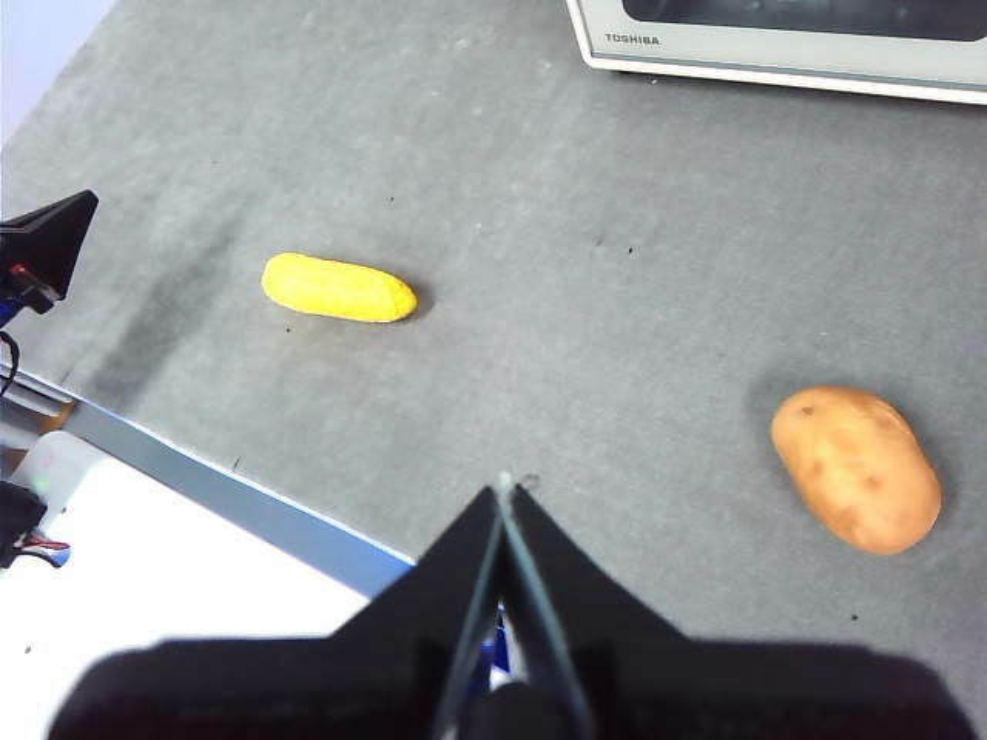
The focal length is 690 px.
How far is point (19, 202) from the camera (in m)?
0.750
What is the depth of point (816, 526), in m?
0.384
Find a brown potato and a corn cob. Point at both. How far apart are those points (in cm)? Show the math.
Brown potato: at (856, 467), depth ≈ 33.6 cm
Corn cob: at (338, 290), depth ≈ 51.1 cm
Gap across the image ≈ 31.0 cm
Depth gap = 51.1 − 33.6 = 17.5 cm
Distance = √(gap across the image² + depth gap²) = √(31.0² + 17.5²) = 35.6 cm
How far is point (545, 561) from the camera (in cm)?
9.8
